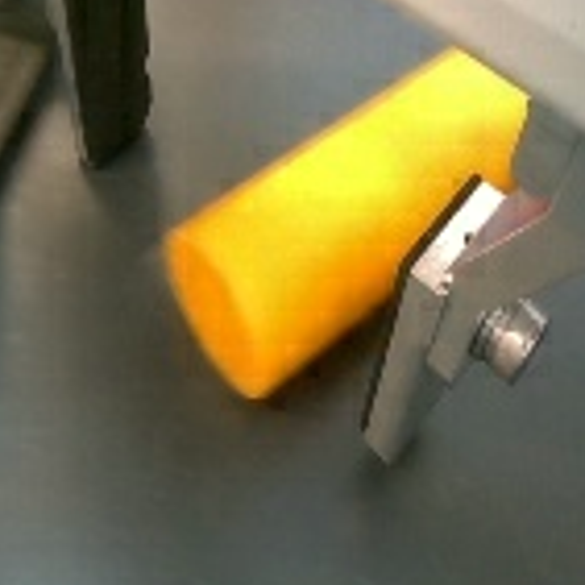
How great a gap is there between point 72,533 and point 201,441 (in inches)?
1.17

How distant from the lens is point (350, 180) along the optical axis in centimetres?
14.1

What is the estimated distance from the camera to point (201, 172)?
0.555 feet

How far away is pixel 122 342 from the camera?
0.142 meters

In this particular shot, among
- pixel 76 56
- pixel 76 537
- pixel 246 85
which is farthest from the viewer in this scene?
pixel 246 85

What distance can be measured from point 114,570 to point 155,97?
0.334 feet

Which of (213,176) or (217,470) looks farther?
(213,176)

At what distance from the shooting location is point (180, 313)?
0.148 meters

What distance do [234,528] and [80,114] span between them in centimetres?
9.0

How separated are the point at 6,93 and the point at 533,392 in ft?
0.459

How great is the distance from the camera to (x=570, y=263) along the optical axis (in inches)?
3.80

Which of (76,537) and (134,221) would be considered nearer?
(76,537)

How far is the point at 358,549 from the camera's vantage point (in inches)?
5.01

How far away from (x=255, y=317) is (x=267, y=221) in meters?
0.016

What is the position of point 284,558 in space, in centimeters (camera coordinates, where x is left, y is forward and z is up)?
(0.2, 12.4, -3.9)

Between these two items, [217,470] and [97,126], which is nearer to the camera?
[217,470]

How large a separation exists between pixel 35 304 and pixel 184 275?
0.121 feet

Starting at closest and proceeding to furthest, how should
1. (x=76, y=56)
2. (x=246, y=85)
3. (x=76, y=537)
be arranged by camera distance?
(x=76, y=537) < (x=76, y=56) < (x=246, y=85)

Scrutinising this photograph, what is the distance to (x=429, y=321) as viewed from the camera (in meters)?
0.115

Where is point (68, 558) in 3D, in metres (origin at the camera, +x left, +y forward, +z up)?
(0.043, 0.118, -0.038)

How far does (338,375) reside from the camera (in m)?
0.146

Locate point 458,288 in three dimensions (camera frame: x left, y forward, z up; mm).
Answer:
(-26, 109, 0)

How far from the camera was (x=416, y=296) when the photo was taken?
114mm
